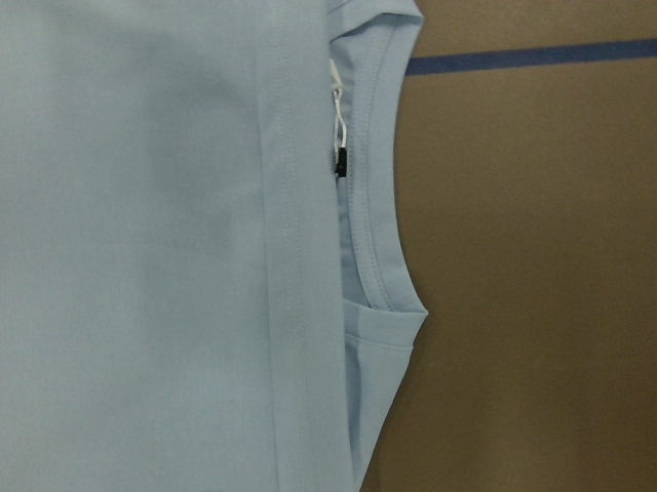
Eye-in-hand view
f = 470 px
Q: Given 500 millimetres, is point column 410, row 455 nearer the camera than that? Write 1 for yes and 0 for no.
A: 1
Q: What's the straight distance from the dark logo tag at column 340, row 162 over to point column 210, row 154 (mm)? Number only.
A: 74
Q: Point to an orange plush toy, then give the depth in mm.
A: not in view
